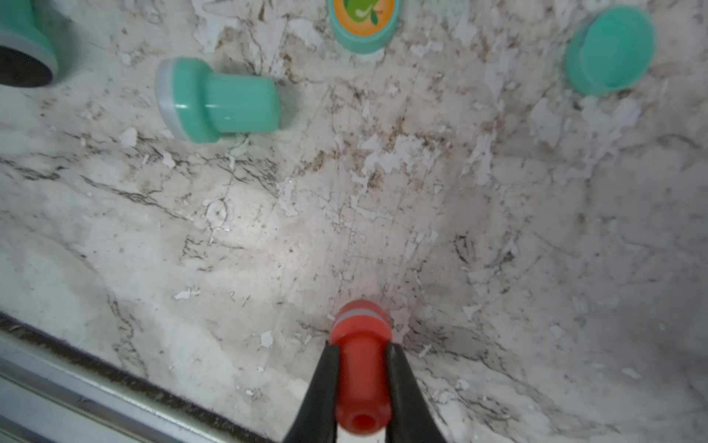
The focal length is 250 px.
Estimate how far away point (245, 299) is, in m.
0.113
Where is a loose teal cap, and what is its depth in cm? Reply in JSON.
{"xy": [609, 50], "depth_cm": 9.2}
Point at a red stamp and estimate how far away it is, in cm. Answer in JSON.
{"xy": [361, 368], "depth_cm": 7.9}
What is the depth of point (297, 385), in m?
0.118
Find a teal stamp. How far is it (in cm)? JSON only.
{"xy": [219, 101], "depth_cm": 8.3}
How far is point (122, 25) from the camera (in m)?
0.098
